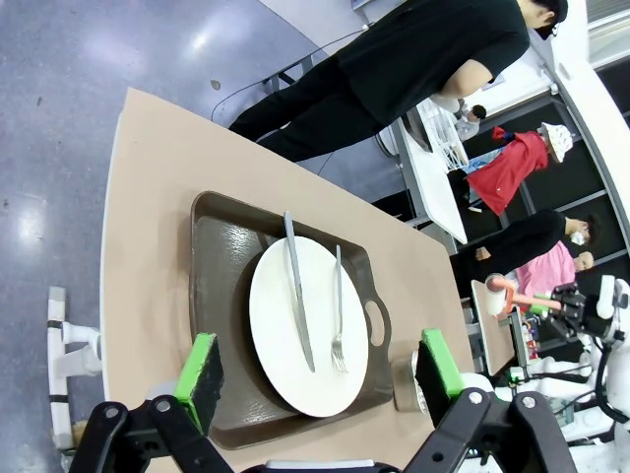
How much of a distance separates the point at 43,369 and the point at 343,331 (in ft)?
3.17

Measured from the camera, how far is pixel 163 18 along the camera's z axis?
1.71 meters

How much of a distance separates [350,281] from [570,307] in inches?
18.00

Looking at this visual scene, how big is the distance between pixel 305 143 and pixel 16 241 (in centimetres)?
107.7

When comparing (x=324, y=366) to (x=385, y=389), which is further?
(x=385, y=389)

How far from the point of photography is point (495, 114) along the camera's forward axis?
4966 mm

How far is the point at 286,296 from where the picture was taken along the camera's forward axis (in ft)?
1.52

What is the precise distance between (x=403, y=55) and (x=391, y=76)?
7.9 centimetres

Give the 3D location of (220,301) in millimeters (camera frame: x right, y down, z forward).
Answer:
(-107, 67, 393)

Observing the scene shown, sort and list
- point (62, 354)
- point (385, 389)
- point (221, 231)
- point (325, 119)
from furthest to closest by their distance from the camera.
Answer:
point (325, 119) > point (62, 354) > point (385, 389) > point (221, 231)

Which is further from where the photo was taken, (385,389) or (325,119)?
(325,119)

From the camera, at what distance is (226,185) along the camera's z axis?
468 mm

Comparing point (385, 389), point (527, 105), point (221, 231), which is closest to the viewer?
point (221, 231)

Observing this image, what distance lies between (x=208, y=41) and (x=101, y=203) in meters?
1.41

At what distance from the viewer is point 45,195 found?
3.262 ft

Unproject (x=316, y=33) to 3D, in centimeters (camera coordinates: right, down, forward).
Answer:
(2.4, -216.6, 327.8)

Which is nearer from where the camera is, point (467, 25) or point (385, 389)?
point (385, 389)

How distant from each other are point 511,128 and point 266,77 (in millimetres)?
4182

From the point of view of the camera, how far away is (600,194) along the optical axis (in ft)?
12.22

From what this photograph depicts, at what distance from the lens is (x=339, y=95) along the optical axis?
1.16m

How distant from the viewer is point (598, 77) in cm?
389.0

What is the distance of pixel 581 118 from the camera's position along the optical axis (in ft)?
13.12

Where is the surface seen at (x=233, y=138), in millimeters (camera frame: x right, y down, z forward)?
(-120, -154, 509)
